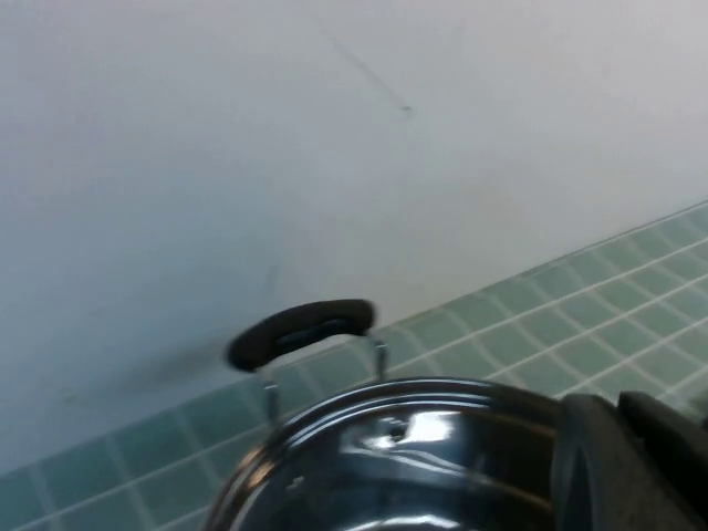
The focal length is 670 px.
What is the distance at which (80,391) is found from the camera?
457 millimetres

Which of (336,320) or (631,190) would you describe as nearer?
(336,320)

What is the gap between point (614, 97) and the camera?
0.56m

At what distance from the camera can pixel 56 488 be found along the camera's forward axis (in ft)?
1.48

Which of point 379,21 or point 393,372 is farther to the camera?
point 393,372

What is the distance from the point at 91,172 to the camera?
365mm

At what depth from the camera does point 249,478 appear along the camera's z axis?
31.5 centimetres

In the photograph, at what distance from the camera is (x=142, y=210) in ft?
1.30

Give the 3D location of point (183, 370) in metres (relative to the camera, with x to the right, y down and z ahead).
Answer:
(-0.124, 0.071, 0.496)

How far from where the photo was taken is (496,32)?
452 mm

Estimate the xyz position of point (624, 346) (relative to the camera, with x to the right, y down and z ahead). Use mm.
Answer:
(245, 65, 602)

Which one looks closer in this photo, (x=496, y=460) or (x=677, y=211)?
(x=496, y=460)

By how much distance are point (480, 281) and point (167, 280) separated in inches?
12.13

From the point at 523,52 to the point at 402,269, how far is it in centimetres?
18.9

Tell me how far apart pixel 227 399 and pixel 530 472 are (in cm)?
25.1

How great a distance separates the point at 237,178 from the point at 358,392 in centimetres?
16.1

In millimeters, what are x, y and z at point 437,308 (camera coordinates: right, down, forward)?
(82, 32, 624)

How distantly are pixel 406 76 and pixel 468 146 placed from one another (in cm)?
9.2

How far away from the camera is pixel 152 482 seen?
460 millimetres

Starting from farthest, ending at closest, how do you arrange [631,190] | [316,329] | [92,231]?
[631,190] → [92,231] → [316,329]

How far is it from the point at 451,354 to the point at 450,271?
0.240 ft

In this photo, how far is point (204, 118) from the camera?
0.38 meters

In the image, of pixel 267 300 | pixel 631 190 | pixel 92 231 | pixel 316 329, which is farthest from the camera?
pixel 631 190
